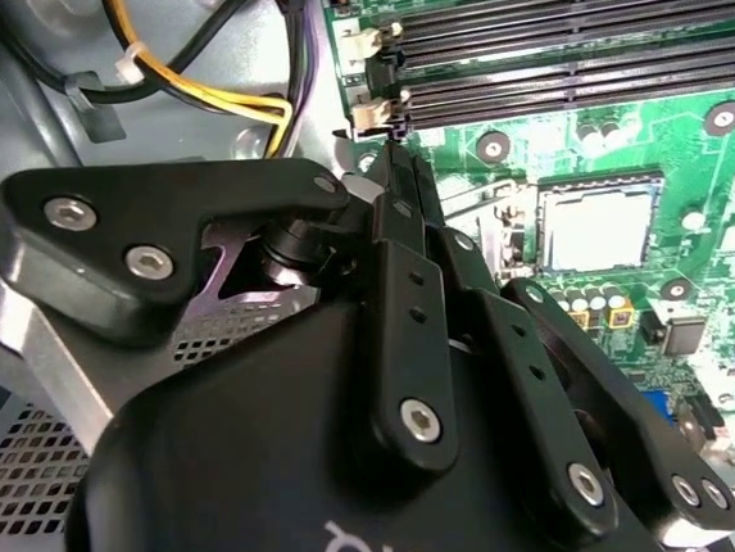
Along the camera's viewing axis, the spot at pixel (375, 216) is 123 millimetres out.
The real-world distance between the spot at pixel (631, 440) and the spot at pixel (375, 216) is approximately 72 millimetres.
The range from the camera to the spot at pixel (608, 140) is 169 millimetres.
Of the spot at pixel (631, 440) and the spot at pixel (461, 213), the more distant from the viewpoint is the spot at pixel (461, 213).
